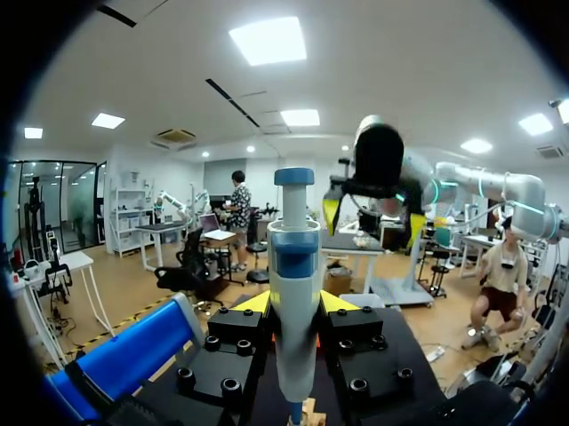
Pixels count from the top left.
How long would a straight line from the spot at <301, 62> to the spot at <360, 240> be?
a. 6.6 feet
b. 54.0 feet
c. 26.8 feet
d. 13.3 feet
a. 6.6 feet
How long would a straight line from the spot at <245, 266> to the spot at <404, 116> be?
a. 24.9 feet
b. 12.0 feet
b. 12.0 feet
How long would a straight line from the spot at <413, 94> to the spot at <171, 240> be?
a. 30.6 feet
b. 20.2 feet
b. 20.2 feet
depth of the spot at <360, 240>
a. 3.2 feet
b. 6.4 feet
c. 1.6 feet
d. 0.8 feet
b. 6.4 feet
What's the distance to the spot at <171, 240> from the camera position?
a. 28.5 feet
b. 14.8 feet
b. 14.8 feet
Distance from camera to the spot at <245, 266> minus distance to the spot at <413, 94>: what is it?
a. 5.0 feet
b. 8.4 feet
a. 5.0 feet
